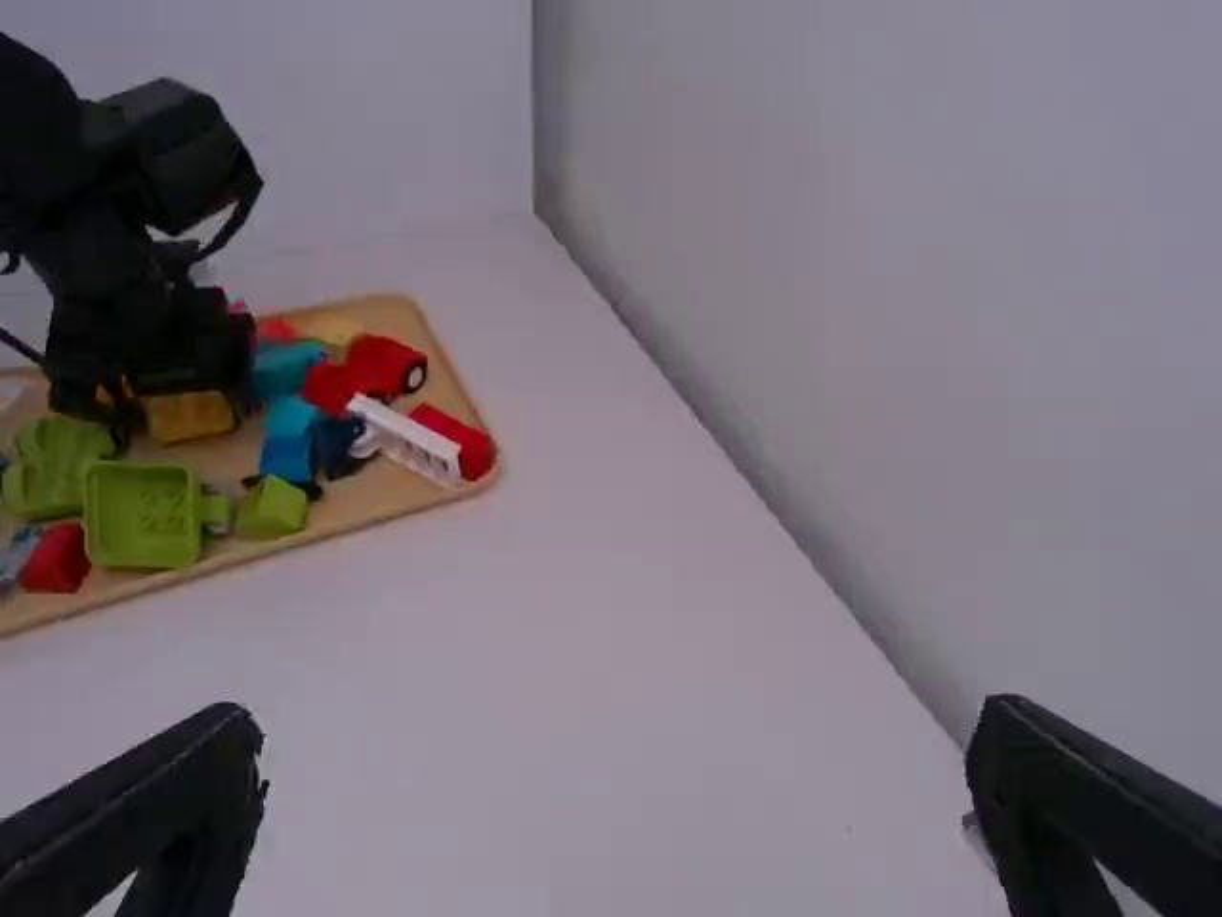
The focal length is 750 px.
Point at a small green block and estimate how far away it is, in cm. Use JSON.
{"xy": [273, 507], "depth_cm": 48.7}
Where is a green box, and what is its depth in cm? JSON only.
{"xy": [142, 512], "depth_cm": 47.1}
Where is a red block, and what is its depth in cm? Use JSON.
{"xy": [457, 434], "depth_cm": 53.7}
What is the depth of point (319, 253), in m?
0.770
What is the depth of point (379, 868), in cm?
36.7
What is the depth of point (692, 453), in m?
0.599
